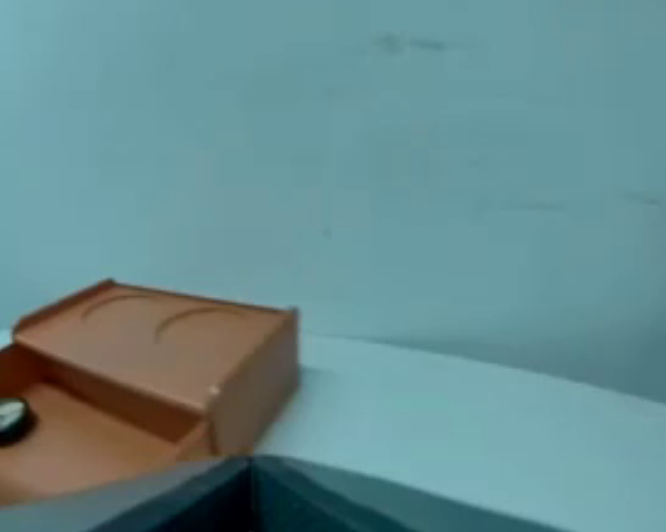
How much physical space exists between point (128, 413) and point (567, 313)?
1.464 feet

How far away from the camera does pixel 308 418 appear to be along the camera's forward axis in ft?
0.978

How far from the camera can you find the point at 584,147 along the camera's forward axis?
336 millimetres

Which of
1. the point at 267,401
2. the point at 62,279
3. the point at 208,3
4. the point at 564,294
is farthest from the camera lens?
the point at 62,279

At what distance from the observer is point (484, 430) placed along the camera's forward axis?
0.955 feet

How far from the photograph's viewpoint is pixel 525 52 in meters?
0.316

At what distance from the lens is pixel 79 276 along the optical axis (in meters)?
0.453

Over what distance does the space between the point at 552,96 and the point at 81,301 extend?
1.709 ft

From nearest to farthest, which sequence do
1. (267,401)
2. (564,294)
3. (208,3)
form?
(267,401) → (208,3) → (564,294)

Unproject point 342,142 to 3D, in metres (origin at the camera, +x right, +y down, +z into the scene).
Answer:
(0.012, -0.123, 0.364)

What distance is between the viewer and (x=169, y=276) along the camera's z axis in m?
0.434

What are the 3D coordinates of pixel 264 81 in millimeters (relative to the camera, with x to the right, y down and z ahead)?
(-65, -191, 352)

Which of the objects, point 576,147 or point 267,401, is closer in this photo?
point 267,401

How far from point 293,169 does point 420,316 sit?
0.686ft

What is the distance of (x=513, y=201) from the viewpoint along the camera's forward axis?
36.2cm

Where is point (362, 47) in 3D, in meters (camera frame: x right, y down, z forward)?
(0.035, -0.211, 0.332)

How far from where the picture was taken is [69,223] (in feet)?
1.411

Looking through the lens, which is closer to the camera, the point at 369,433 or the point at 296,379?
the point at 369,433

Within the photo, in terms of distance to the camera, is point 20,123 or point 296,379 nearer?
point 296,379

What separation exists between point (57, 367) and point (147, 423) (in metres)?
0.108

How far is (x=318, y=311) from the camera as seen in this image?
1.385ft

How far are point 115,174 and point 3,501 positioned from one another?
37.5 cm

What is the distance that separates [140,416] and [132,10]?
43.6cm
